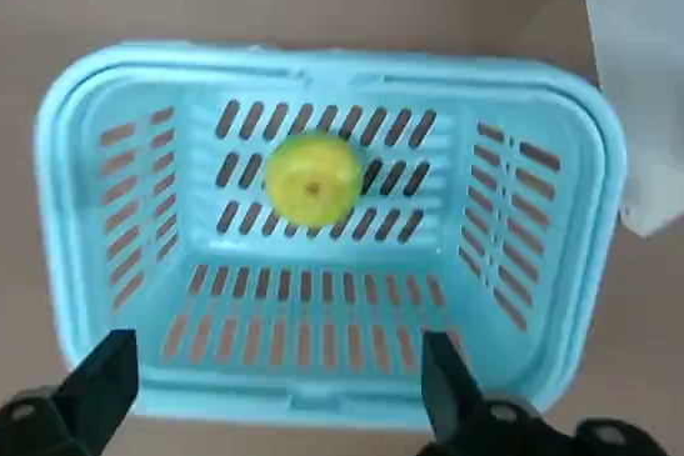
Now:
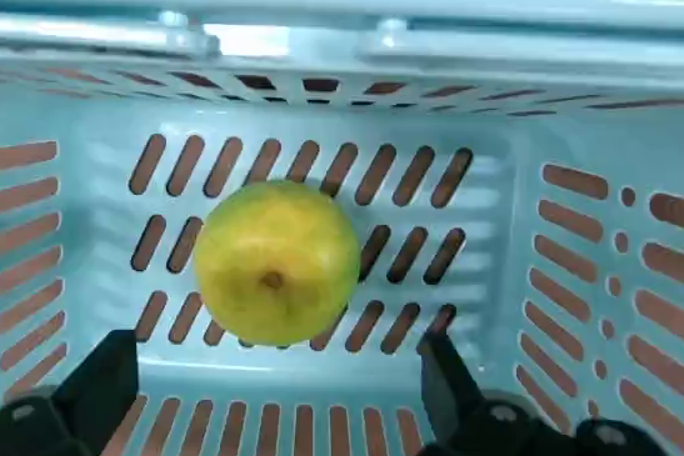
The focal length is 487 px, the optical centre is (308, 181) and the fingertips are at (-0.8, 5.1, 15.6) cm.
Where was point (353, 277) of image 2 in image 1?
[358, 191]
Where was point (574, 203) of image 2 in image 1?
[489, 145]
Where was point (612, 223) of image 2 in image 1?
[504, 156]
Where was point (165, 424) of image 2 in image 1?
[242, 282]
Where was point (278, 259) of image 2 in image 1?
[316, 177]
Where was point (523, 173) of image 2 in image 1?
[466, 126]
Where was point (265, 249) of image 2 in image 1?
[308, 171]
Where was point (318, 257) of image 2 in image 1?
[338, 177]
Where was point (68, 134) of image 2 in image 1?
[181, 100]
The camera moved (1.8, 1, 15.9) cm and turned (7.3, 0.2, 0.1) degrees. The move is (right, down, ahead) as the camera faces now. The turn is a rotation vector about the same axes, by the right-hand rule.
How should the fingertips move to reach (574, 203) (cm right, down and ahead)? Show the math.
Match in image 1: (489, 145)
Lens distortion: small
With the camera's turn undone = (489, 145) rotated by (-7.3, -0.2, -0.1) degrees = (487, 207)
Shift in x = 487 − 574 = -87 px
Pixels from centre = 487 − 308 = 179 px
Depth = (focal length × move right − pixels from centre × move ahead) ÷ shift = (487 × 1.8 − 179 × 15.9) ÷ (-87) = (876.6 − 2846.1) ÷ (-87) = -1969.5 ÷ (-87) = 22.6 cm
Right of the camera ≈ 12.5 cm
Down from the camera ≈ 1.0 cm
From the fingertips = (right, down, depth) − fingertips = (12.5, 1.0, 22.6) − (-0.8, 5.1, 15.6) = (13.3, -4.1, 7.0) cm
If I closed now, would that point be between the fingertips? no
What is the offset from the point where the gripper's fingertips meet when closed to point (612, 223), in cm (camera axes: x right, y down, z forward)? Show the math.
Match in image 1: (504, 156)
Lens distortion: small
With the camera's turn undone = (504, 156) rotated by (-7.3, -0.2, -0.1) degrees = (502, 218)
Shift in x = 502 − 612 = -110 px
Pixels from centre = 502 − 308 = 194 px
Depth = (focal length × move right − pixels from centre × move ahead) ÷ shift = (487 × 1.8 − 194 × 15.9) ÷ (-110) = (876.6 − 3084.6) ÷ (-110) = -2208 ÷ (-110) = 20.1 cm
Right of the camera = (x − centre x) × depth ÷ focal length = (612 − 308) × 20.1 ÷ 487 = 12.5 cm
Down from the camera = (y − centre y) × depth ÷ focal length = (223 − 181) × 20.1 ÷ 487 = 1.7 cm
From the fingertips = (right, down, depth) − fingertips = (12.5, 1.7, 20.1) − (-0.8, 5.1, 15.6) = (13.3, -3.4, 4.5) cm
If I closed now, would that point be between the fingertips? no
